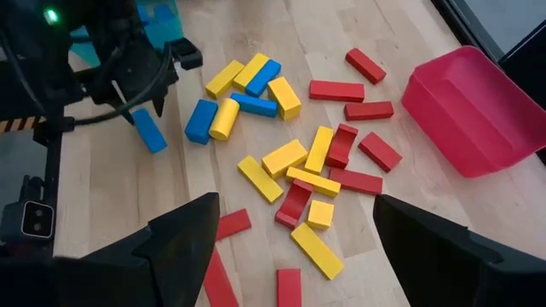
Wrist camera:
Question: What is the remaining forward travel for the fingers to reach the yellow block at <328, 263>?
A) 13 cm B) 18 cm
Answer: B)

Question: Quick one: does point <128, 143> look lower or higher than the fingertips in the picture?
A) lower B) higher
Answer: B)

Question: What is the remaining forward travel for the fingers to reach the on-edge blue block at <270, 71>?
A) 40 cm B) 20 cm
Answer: A)

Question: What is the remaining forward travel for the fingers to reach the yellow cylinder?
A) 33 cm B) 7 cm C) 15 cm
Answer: A)

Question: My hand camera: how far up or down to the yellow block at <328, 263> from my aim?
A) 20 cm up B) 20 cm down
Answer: B)

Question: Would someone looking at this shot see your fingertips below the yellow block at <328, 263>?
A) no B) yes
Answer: A)

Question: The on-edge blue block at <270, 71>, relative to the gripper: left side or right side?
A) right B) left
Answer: B)

